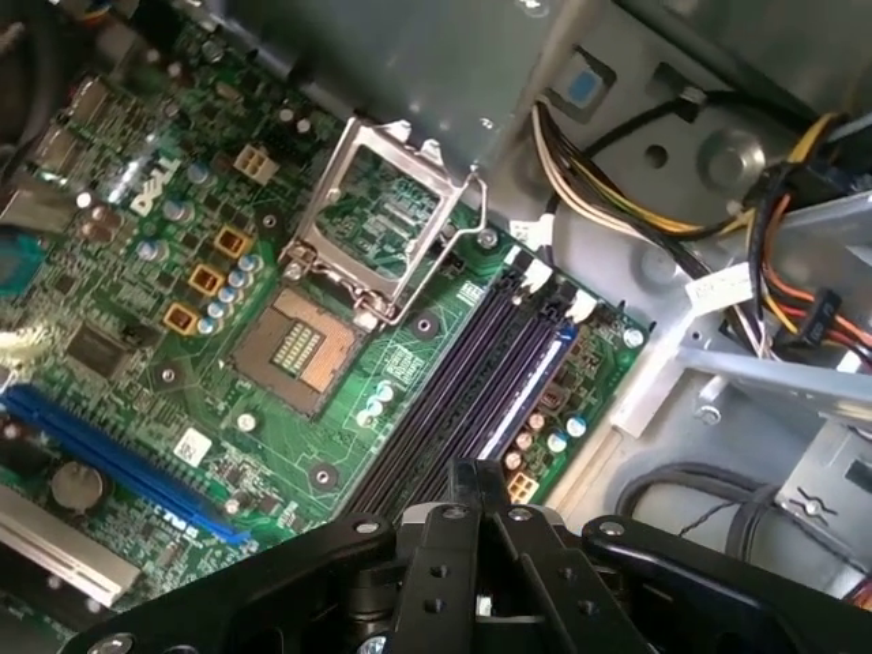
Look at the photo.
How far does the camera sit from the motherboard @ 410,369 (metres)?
Approximately 0.219 m.
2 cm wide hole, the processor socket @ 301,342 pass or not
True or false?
false
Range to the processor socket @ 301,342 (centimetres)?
Somewhere near 21.7 cm.
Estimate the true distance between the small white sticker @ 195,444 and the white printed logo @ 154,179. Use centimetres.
Roughly 10.8 cm.
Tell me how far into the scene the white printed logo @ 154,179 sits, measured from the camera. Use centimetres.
The white printed logo @ 154,179 sits about 21.3 cm away.
